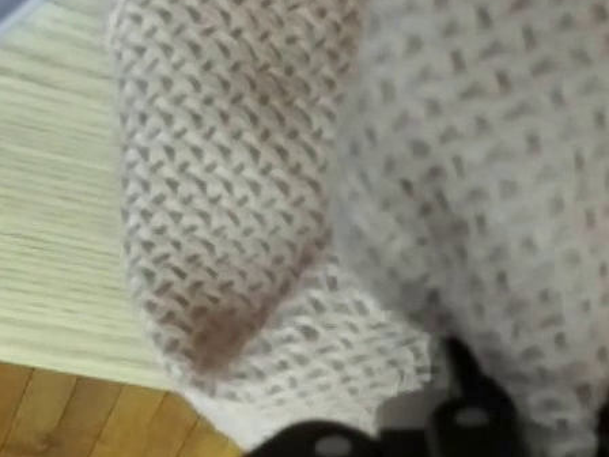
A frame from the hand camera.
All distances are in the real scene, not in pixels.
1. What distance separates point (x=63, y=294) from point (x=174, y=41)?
Around 11.9 centimetres
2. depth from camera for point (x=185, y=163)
Around 17.7 centimetres
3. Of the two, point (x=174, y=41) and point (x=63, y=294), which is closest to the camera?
Point (x=174, y=41)
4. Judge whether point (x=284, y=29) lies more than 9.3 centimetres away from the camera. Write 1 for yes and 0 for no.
1
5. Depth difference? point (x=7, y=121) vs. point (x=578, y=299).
Around 10.5 centimetres
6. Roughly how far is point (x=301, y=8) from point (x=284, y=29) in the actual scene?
Around 0.5 centimetres
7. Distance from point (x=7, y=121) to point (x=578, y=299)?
Around 15.5 centimetres
